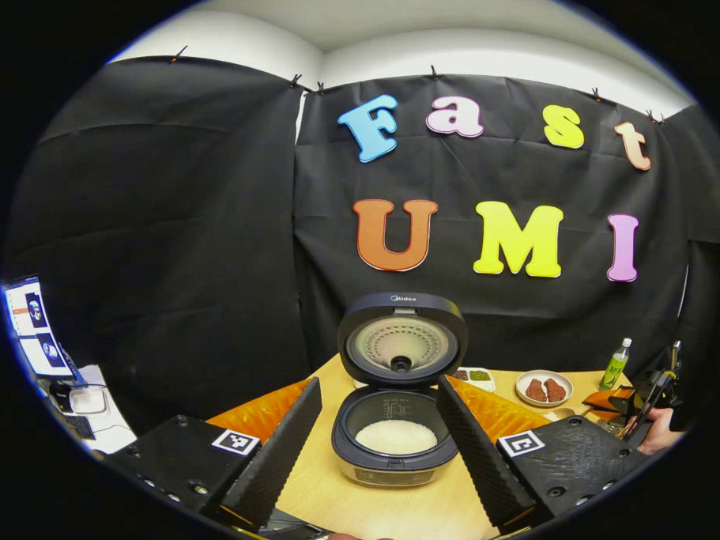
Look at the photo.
<question>How distant is the surface at (476, 288) from the surface at (429, 281) in cm?</question>
<answer>17.4 centimeters.</answer>
<question>Could you work out the distance between the surface at (581, 145) and the surface at (432, 149) in cm?</question>
<answer>61.1 centimeters.</answer>
<question>Tell me how far into the scene the surface at (581, 145) sits, measured from the camera. (Unit: cm)</question>
<answer>55.2 centimeters.</answer>
<question>Where along the depth axis is the surface at (429, 281), counting from the camera in cm?</question>
<answer>88.2 centimeters.</answer>
<question>Camera distance of the surface at (476, 288) in cm?</question>
<answer>81.4 centimeters.</answer>
<question>distance camera the surface at (371, 116)
(Unit: cm)</question>
<answer>88.2 centimeters.</answer>
<question>How far into the scene is the surface at (432, 149), counting from the camera in cm?</question>
<answer>81.4 centimeters.</answer>
